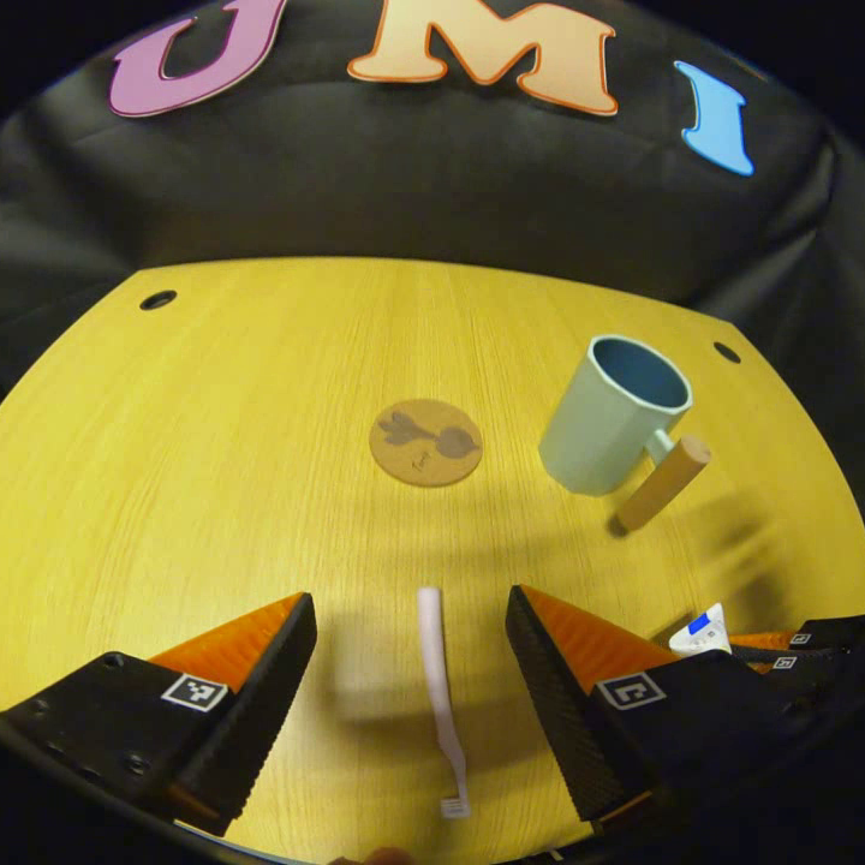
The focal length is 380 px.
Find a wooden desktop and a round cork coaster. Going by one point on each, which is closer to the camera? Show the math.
Wooden desktop: pixel (184, 457), depth ≈ 24.4 cm
Round cork coaster: pixel (425, 442), depth ≈ 27.3 cm
Depths: 24.4 < 27.3
Closer to the camera: wooden desktop
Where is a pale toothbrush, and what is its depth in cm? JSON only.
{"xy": [436, 685], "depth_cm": 15.9}
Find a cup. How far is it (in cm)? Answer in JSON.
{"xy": [614, 415], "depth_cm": 20.3}
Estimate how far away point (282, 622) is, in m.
0.114
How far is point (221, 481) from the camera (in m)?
0.236
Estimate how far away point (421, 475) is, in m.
0.252
